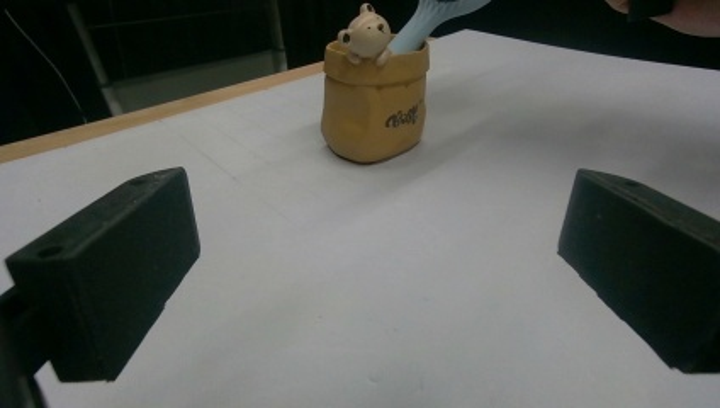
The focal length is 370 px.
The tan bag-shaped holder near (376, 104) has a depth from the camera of 25 cm.
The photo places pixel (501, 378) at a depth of 15 cm.
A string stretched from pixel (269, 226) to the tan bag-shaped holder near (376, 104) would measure 11 cm.
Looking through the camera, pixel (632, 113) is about 35 cm away.
